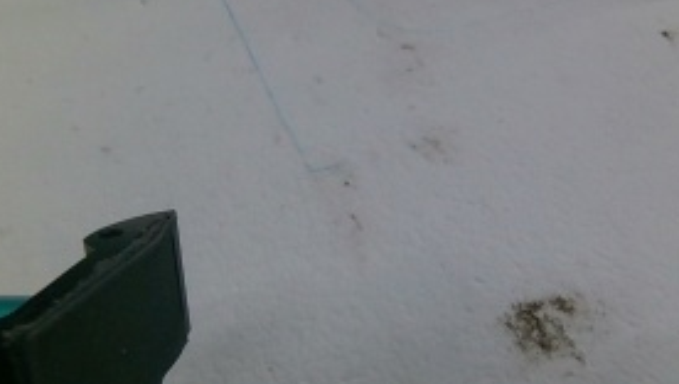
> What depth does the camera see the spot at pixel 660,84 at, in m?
Roughly 0.204 m.
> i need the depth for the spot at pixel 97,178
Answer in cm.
Roughly 18.6 cm.
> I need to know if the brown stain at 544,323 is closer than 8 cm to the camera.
No.
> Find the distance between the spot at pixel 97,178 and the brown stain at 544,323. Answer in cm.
Roughly 15.0 cm.
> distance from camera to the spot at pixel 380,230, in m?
Roughly 0.169 m.
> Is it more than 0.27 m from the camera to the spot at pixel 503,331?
No.
